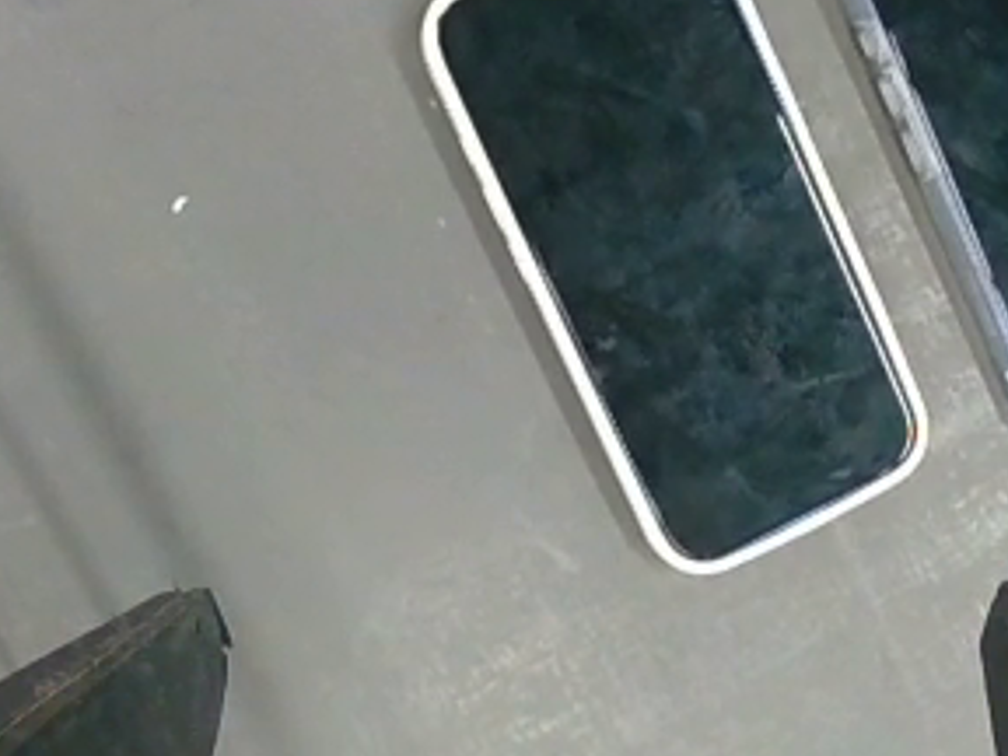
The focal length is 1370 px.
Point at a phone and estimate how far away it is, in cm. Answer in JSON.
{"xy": [635, 141], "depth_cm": 31.9}
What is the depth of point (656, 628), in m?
0.342
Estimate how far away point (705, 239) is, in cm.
32.4
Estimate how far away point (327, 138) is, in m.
0.320
